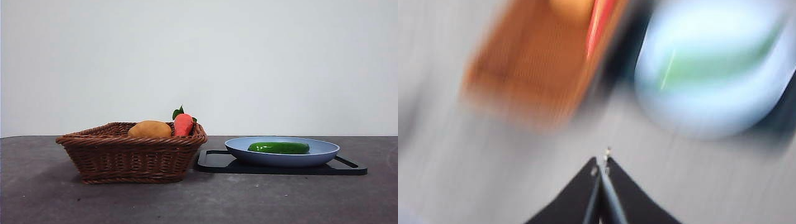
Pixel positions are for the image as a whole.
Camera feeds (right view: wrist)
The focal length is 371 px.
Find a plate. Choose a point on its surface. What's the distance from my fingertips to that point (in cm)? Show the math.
Where the fingertips would meet: at (603, 184), depth ≈ 12.3 cm
Plate: at (719, 108), depth ≈ 48.2 cm
Forward = object depth - fingertip depth = 48.2 - 12.3 = 35.9 cm
Right of the fingertips ≈ 15.2 cm
Down from the fingertips ≈ -1.2 cm
Straight-line distance = √(forward² + right² + down²) = √(35.9² + 15.2² + (-1.2)²) = 39.0 cm
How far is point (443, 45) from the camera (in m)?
0.690
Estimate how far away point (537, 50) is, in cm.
60.6
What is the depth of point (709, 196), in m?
0.437
